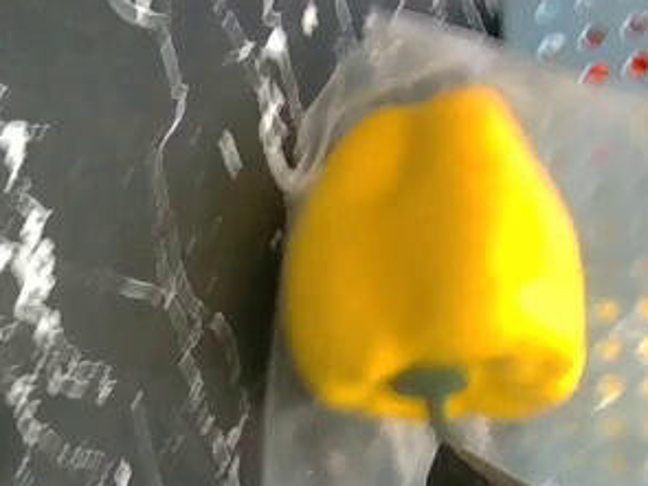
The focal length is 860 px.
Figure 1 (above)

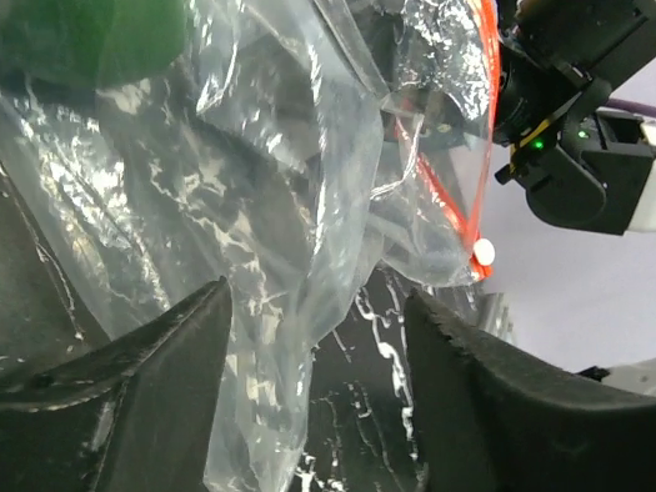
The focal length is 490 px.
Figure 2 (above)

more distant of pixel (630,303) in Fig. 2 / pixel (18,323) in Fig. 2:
Pixel (630,303) in Fig. 2.
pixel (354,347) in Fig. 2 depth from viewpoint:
330 millimeters.
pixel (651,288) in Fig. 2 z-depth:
682 millimeters.
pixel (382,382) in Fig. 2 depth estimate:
354 millimeters.
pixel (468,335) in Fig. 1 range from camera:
193 millimeters.
